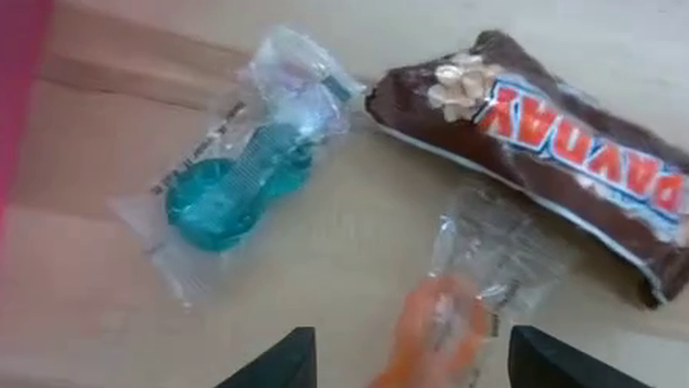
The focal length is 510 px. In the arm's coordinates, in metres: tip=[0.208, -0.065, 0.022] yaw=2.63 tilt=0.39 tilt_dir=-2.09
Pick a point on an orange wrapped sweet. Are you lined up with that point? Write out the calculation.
Orange wrapped sweet: at (438, 341)
Spot straight below the gripper: (414, 337)
Offset right in the picture ≈ 0.007 m
Offset up in the picture ≈ -0.001 m
Picture right, in the arm's axes = (cos(yaw), sin(yaw)) = (cos(2.63), sin(2.63)) = (-0.872, 0.490)
Picture up, in the arm's axes = (-sin(yaw), cos(yaw)) = (-0.490, -0.872)
Move = offset right × picture right + offset up × picture up = 0.007 × (-0.872, 0.490) + (-0.001) × (-0.490, -0.872) = (-0.006, 0.004) m
New position = tip + move = (0.208, -0.065) + (-0.006, 0.004) = (0.202, -0.061) m
Distance to move = √((-0.006)² + 0.004²) = 0.007 m
Lined up (within 0.02 m)? 0.007 < 0.02, so yes
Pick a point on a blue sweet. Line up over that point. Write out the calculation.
Blue sweet: at (239, 186)
Spot straight below the gripper: (414, 337)
Offset right in the picture ≈ -0.048 m
Offset up in the picture ≈ 0.042 m
Picture right, in the arm's axes = (cos(yaw), sin(yaw)) = (cos(2.63), sin(2.63)) = (-0.872, 0.490)
Picture up, in the arm's axes = (-sin(yaw), cos(yaw)) = (-0.490, -0.872)
Move = offset right × picture right + offset up × picture up = -0.048 × (-0.872, 0.490) + 0.042 × (-0.490, -0.872) = (0.021, -0.060) m
New position = tip + move = (0.208, -0.065) + (0.021, -0.060) = (0.229, -0.125) m
Distance to move = √(0.021² + (-0.060)²) = 0.064 m
Lined up before the move (within 0.02 m)? 0.064 ≥ 0.02, so no
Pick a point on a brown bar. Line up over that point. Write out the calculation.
Brown bar: at (554, 153)
Spot straight below the gripper: (414, 337)
Offset right in the picture ≈ 0.033 m
Offset up in the picture ≈ 0.048 m
Picture right, in the arm's axes = (cos(yaw), sin(yaw)) = (cos(2.63), sin(2.63)) = (-0.872, 0.490)
Picture up, in the arm's axes = (-sin(yaw), cos(yaw)) = (-0.490, -0.872)
Move = offset right × picture right + offset up × picture up = 0.033 × (-0.872, 0.490) + 0.048 × (-0.490, -0.872) = (-0.052, -0.026) m
New position = tip + move = (0.208, -0.065) + (-0.052, -0.026) = (0.156, -0.091) m
Distance to move = √((-0.052)² + (-0.026)²) = 0.058 m
Lined up before the move (within 0.02 m)? 0.058 ≥ 0.02, so no
